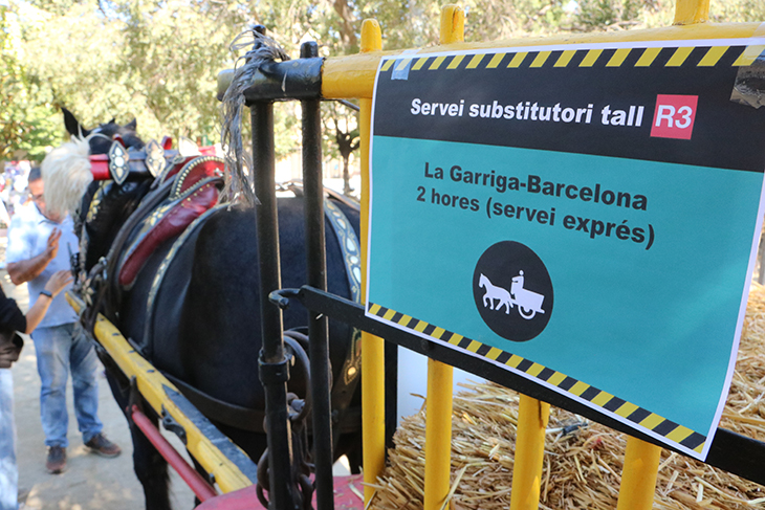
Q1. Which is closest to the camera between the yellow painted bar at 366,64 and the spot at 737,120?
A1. Closer: the spot at 737,120

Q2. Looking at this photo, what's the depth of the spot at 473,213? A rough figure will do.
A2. That's 671 millimetres.

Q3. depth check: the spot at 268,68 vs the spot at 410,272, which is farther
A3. The more distant is the spot at 268,68.

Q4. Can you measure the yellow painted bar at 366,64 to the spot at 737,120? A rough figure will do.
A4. It's about 387 millimetres.

